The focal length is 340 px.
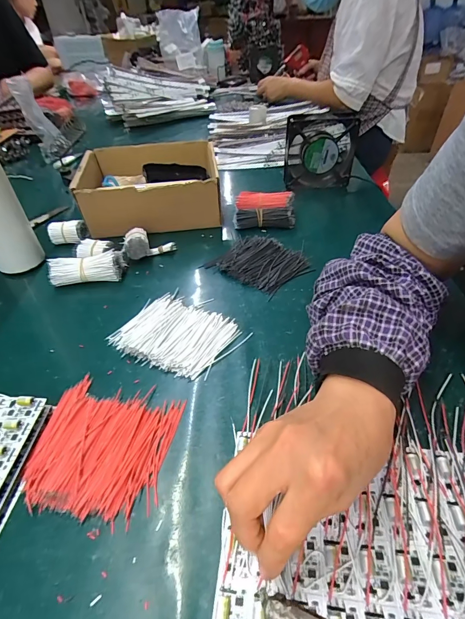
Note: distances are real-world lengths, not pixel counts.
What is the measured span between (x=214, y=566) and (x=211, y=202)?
1.481 feet

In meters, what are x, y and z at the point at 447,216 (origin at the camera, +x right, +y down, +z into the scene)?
(0.182, -0.079, 0.285)

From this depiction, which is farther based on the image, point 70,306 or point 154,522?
point 70,306

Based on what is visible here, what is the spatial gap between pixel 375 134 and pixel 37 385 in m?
1.161

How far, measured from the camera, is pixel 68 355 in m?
0.371

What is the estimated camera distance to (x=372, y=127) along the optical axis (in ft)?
3.413

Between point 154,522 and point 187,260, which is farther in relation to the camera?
point 187,260

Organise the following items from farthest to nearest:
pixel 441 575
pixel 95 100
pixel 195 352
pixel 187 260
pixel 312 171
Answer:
1. pixel 95 100
2. pixel 312 171
3. pixel 187 260
4. pixel 195 352
5. pixel 441 575

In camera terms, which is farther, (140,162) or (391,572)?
(140,162)

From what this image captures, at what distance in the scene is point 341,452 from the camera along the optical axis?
0.190 meters

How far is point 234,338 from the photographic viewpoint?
37.7cm

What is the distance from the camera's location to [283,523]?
0.185 metres

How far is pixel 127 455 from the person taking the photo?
27.7cm

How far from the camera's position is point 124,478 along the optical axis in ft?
0.862

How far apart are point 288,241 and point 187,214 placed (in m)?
0.164

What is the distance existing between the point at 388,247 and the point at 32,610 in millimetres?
396

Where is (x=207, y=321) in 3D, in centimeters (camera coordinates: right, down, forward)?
(-2.9, 1.4, 38.9)

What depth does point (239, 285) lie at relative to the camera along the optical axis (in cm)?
44.5

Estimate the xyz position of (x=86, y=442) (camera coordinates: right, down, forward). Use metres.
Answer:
(-0.123, 0.112, 0.282)

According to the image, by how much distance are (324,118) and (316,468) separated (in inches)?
23.01

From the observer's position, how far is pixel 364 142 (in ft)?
3.487

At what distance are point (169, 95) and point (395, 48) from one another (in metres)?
0.726

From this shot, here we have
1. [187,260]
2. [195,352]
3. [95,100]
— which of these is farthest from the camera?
[95,100]
